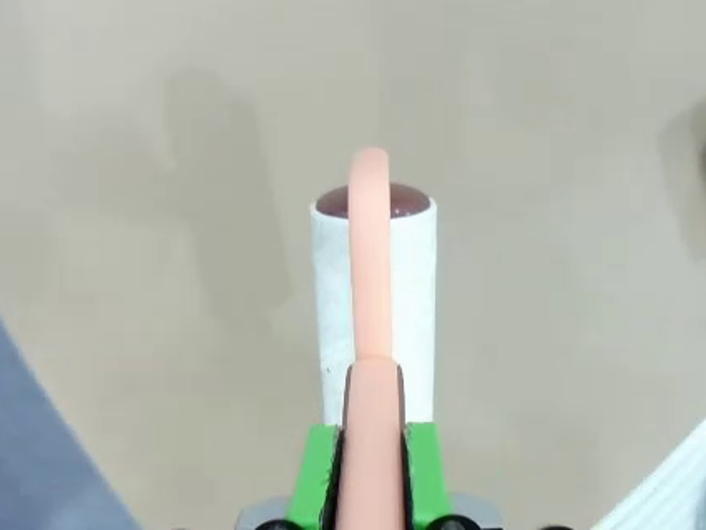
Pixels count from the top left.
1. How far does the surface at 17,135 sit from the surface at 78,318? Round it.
0.11 m.
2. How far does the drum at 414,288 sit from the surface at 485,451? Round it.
0.26 m.
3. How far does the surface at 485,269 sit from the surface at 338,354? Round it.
0.23 m.
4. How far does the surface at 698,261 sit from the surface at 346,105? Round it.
0.34 m.
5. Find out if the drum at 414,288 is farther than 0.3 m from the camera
No.
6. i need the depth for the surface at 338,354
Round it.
0.20 m.
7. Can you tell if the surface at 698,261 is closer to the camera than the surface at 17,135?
No.
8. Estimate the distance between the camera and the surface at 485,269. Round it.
0.40 m.
